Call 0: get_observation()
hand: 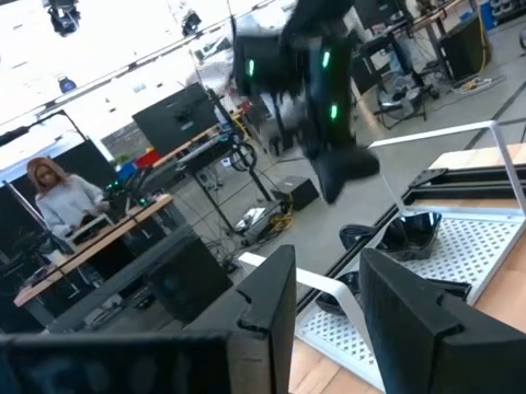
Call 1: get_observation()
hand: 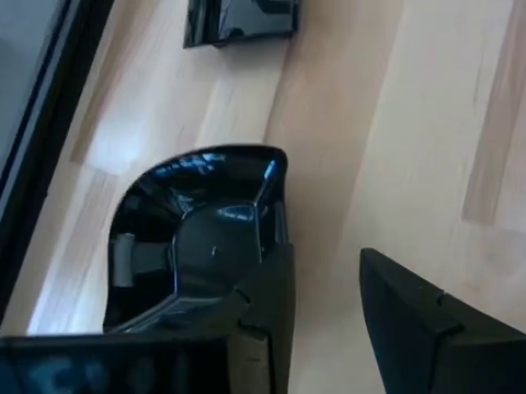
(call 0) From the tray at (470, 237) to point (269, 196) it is 3.2 metres.
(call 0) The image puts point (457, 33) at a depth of 3.5 metres.
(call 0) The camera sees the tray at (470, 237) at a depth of 0.5 metres.
